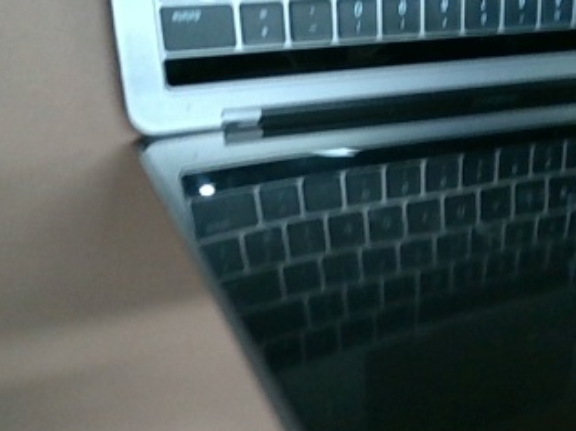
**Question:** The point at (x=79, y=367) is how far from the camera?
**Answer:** 11.3 in

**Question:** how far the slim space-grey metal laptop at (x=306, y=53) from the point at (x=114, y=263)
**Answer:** 4.3 in

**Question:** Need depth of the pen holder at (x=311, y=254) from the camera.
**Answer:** I don't see any pen holder in this image.

